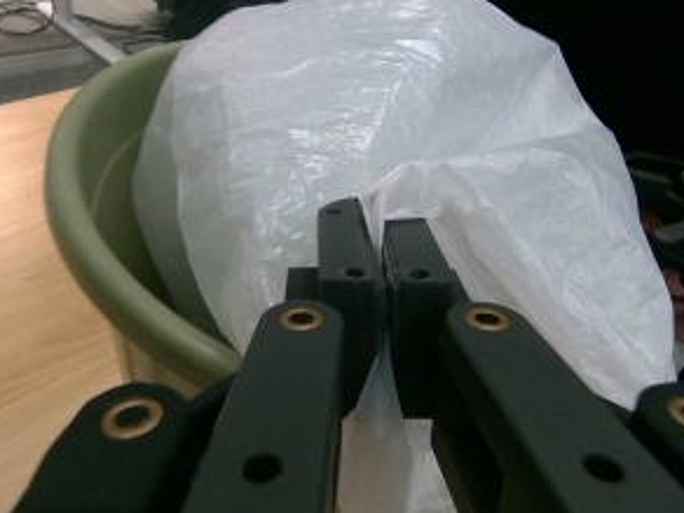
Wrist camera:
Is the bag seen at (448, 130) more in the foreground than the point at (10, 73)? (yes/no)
yes

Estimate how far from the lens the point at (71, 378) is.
around 308 millimeters

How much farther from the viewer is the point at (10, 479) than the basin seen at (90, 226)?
around 123 millimeters

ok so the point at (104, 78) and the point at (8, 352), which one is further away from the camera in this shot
the point at (8, 352)

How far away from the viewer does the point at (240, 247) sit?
around 123 millimeters

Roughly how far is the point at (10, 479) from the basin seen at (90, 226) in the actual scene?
around 203 millimeters

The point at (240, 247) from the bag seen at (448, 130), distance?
around 68 millimeters

